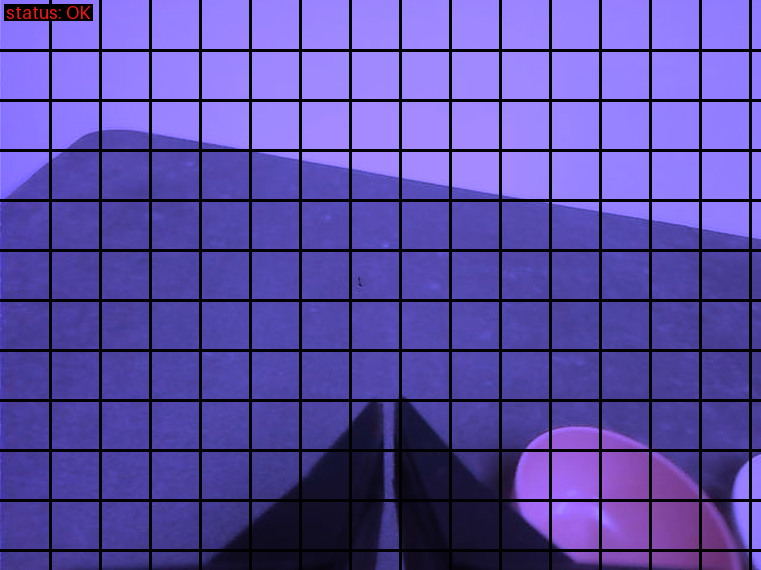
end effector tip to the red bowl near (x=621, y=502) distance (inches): 11.1
